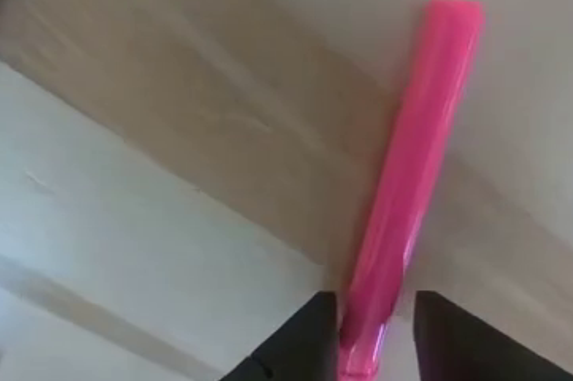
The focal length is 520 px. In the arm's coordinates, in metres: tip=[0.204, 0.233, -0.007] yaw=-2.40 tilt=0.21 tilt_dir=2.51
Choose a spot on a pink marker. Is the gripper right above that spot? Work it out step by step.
Pink marker: pixel (394, 196)
Spot straight below the gripper: (378, 309)
Gap right in the picture ≈ 0.002 m
Gap up in the picture ≈ 0.026 m
Picture right, in the arm's axes = (cos(yaw), sin(yaw)) = (cos(-2.40), sin(-2.40)) = (-0.737, -0.675)
Picture up, in the arm's axes = (-sin(yaw), cos(yaw)) = (0.675, -0.737)
Move = gap right × picture right + gap up × picture up = 0.002 × (-0.737, -0.675) + 0.026 × (0.675, -0.737) = (0.016, -0.021) m
Goal = tip + move = (0.204, 0.233) + (0.016, -0.021) = (0.220, 0.212) m
Length of the move = √(0.016² + (-0.021)²) = 0.026 m
Lined up (within 0.02 m)? 0.026 ≥ 0.02, so no
